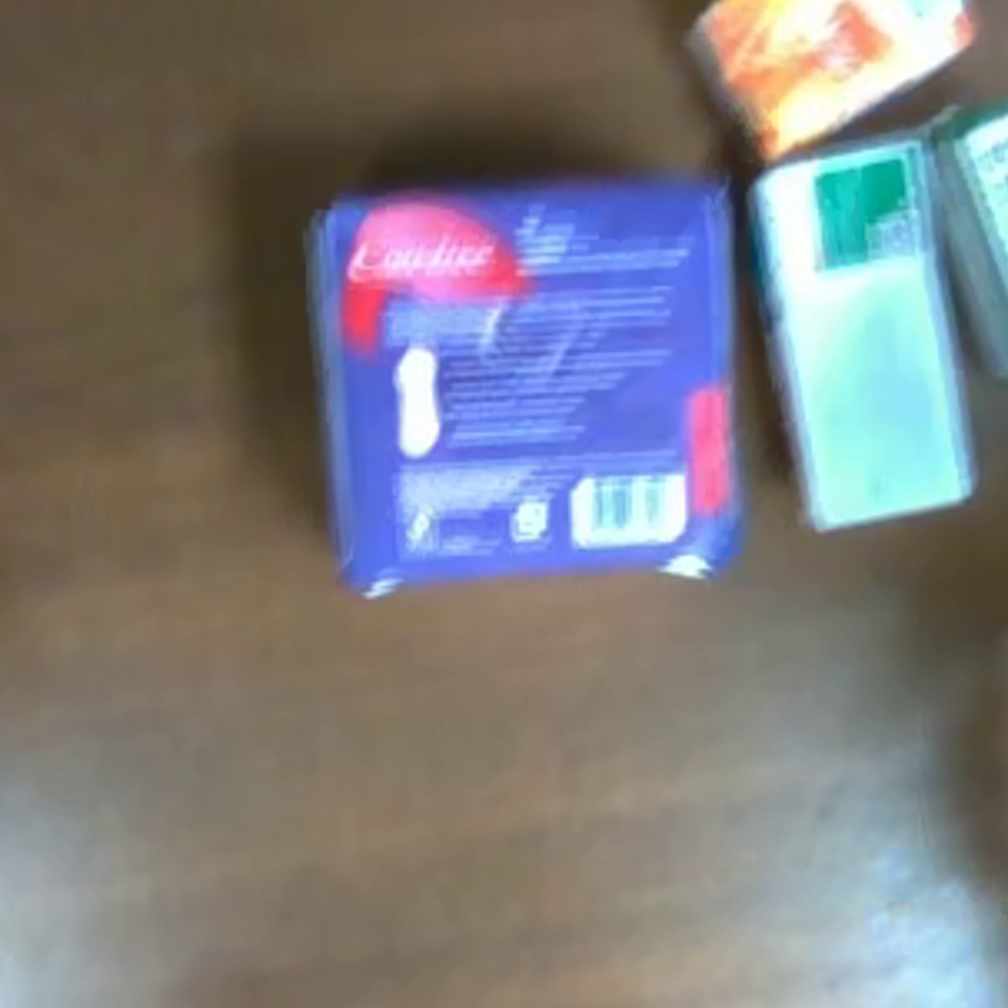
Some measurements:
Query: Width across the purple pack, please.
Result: Roughly 12.2 centimetres
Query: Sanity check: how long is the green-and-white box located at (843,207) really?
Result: Roughly 12.4 centimetres
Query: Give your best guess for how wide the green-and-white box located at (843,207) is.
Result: Roughly 5.8 centimetres
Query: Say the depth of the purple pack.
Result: Roughly 32.3 centimetres
